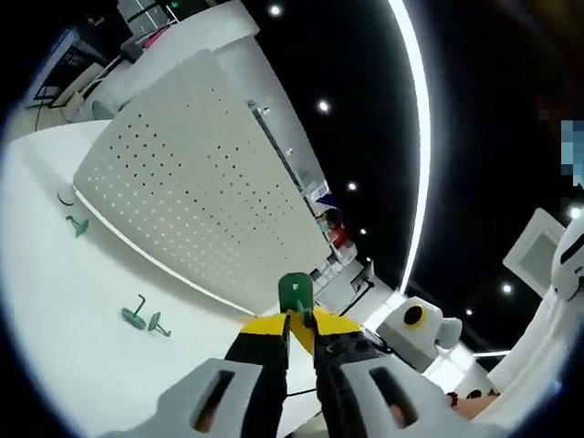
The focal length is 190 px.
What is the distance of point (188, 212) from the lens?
348 mm

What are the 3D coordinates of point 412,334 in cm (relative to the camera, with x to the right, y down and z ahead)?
(11.4, 10.8, 14.0)

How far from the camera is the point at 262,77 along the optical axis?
2.217m

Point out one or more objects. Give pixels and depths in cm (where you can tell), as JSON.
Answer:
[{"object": "white perforated board", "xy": [201, 192], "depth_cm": 34.5}, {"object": "green hook", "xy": [295, 292], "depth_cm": 11.6}, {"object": "white worktop", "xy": [55, 301]}]

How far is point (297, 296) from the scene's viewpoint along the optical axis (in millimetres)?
116

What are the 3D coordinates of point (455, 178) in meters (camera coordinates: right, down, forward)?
(2.005, -0.570, 1.769)

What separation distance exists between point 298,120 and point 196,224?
312.4cm

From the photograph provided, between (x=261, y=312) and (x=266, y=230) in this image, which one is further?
(x=261, y=312)

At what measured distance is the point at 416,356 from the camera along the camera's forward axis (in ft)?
0.394

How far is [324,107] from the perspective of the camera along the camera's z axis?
8.020ft

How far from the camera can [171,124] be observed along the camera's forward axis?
0.250 meters

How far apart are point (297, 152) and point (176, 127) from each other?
3.196 metres

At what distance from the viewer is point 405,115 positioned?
177.5 cm

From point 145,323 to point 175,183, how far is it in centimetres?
25.4

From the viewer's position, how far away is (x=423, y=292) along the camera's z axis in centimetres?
425.7

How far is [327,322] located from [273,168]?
1.218 feet

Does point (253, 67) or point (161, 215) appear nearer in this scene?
point (161, 215)
